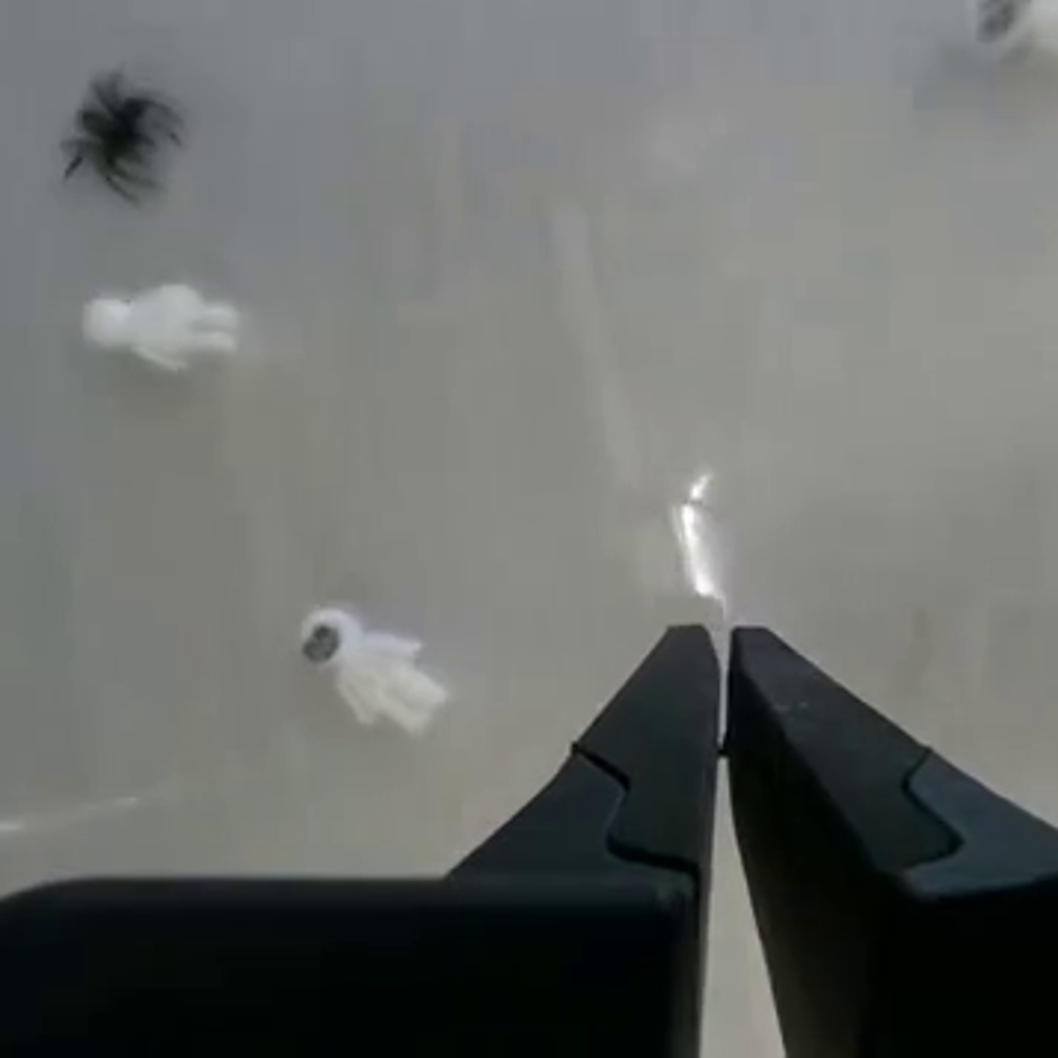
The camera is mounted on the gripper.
### Please, the length of the white skeleton at (161, 321) (cm)? A rough figure will do. Just the number.
4

### Looking at the white skeleton at (161, 321), how wide is it (cm)? A rough figure will do. Just the number.
2

### In this picture, how far from the camera is the white skeleton at (161, 321) (cm)? A rough figure will do. Just the number.
22

### I want to know how far the black spider at (128, 120) is from the camera. Answer in cm. A rough figure will do. Just the number.
23

### how far is the black spider at (128, 120) from the white skeleton at (161, 321) in real life
Answer in cm. A rough figure will do. Just the number.
5

